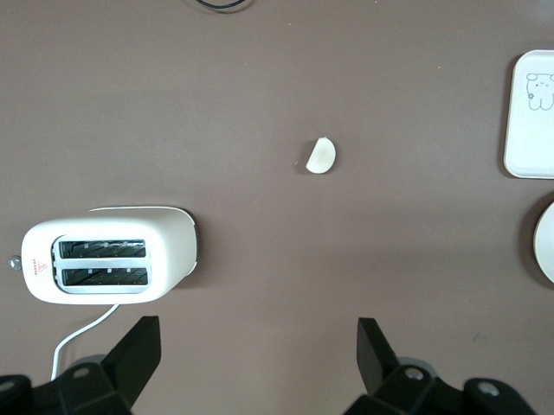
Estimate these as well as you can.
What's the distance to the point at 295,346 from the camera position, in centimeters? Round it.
Looks like 65 centimeters.
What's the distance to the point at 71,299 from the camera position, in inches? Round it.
Depth: 19 inches.
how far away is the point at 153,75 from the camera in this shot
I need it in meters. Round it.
Roughly 0.61 meters from the viewpoint.
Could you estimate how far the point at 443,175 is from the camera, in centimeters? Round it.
The point at 443,175 sits about 61 centimeters away.
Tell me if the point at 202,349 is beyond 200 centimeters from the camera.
no
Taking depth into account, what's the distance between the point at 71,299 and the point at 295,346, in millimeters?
The distance is about 396 millimeters.
